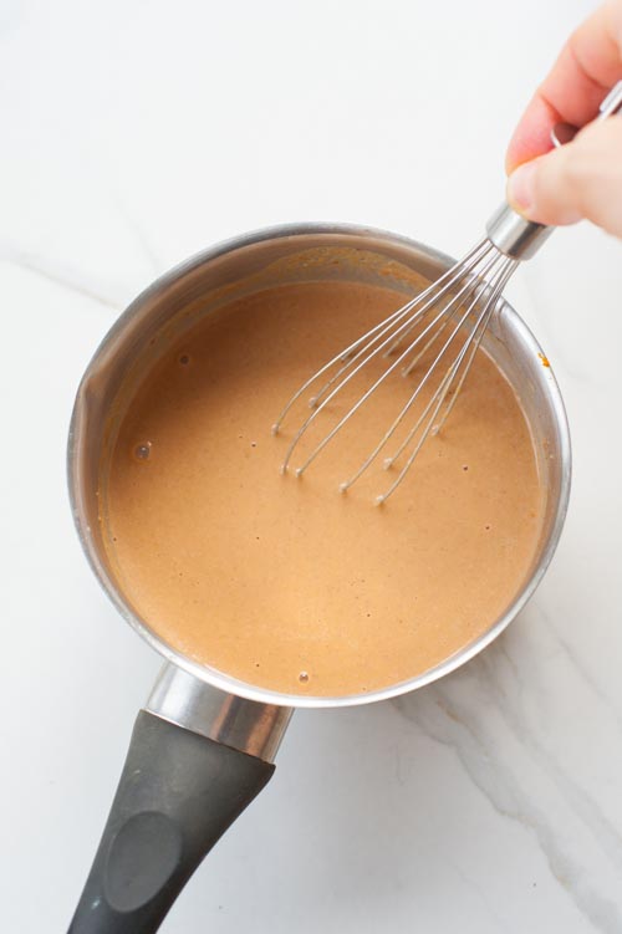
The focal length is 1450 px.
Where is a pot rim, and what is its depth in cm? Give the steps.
Pixel: (224, 677)
Edges: (202, 251), (414, 688)
Size in pixels = √((414 - 202)² + (688 - 251)²) = 486 px
Real size ≈ 15.7 cm
Depth = focal length × real size / size in pixels = 1450 × 15.7 / 486 = 46.8 cm
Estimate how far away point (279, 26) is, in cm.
57.3
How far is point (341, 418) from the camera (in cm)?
51.7
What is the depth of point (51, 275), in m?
0.562
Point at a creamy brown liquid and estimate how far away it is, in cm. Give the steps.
Pixel: (307, 536)
Edges: (117, 439), (524, 577)
Size in pixels = √((524 - 117)² + (577 - 439)²) = 430 px
Real size ≈ 15.1 cm
Depth = focal length × real size / size in pixels = 1450 × 15.1 / 430 = 50.9 cm
